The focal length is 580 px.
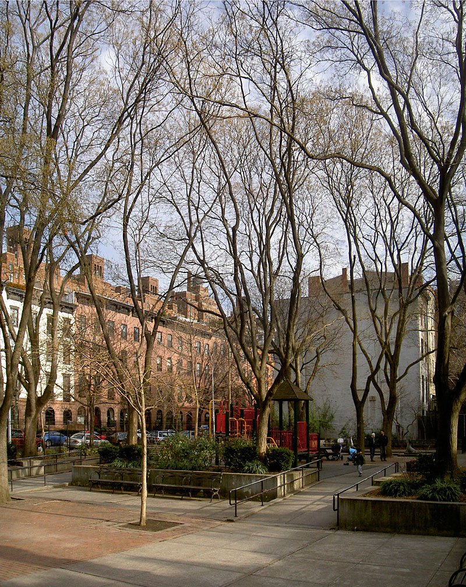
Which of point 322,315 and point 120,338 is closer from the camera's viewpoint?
point 322,315

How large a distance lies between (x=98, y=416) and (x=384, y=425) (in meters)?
35.2

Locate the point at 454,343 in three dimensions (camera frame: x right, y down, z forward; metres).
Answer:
(13.09, 2.98, 34.00)

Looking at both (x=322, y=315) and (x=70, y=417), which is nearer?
(x=322, y=315)

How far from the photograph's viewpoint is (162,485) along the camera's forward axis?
17812 millimetres

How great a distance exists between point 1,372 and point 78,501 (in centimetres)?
446

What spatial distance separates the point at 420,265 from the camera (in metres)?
25.8

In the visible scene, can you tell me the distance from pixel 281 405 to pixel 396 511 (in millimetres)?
12275

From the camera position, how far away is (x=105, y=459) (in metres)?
21.4

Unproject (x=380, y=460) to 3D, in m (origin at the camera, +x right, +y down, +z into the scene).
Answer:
(7.03, 7.98, 27.53)

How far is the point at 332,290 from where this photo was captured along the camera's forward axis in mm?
38781

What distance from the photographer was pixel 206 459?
1902 cm

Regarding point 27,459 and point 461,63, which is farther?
point 27,459

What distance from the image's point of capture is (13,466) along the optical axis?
2448cm

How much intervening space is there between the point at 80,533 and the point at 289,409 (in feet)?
47.5

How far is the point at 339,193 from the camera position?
2456cm

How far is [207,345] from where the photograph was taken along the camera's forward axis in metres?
56.1

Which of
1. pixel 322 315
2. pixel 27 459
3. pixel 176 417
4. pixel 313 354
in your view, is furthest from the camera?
pixel 313 354

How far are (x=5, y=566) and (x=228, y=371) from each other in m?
30.7

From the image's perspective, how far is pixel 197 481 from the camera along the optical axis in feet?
58.0

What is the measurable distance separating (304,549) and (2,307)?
13389 mm

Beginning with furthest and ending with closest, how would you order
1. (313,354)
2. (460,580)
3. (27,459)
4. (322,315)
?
(313,354) → (322,315) → (27,459) → (460,580)

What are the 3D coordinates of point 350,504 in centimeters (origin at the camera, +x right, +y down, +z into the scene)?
(257, 462, 1260)
